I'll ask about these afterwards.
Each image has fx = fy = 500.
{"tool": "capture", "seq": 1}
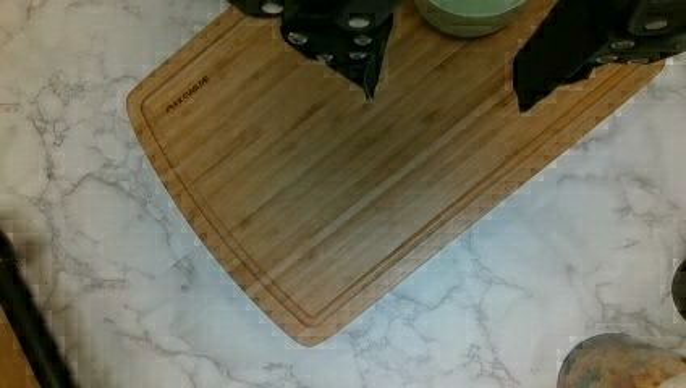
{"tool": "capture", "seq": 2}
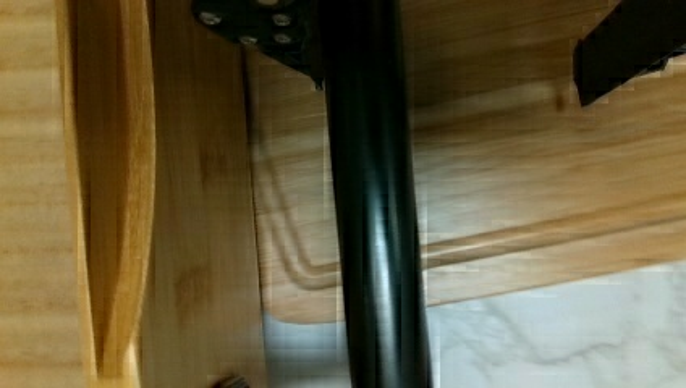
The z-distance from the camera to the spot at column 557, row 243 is 18.9 cm.
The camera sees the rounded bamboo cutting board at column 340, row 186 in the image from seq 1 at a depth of 43.5 cm.
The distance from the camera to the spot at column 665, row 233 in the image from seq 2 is 18.5 cm.
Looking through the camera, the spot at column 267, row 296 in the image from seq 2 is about 20.1 cm away.
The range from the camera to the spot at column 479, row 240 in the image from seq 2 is 19.2 cm.
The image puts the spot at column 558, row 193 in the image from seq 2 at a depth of 18.9 cm.
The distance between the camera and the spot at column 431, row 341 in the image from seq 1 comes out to 43.2 cm.
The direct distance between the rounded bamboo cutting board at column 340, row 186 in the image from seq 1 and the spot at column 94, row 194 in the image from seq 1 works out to 24.0 cm.
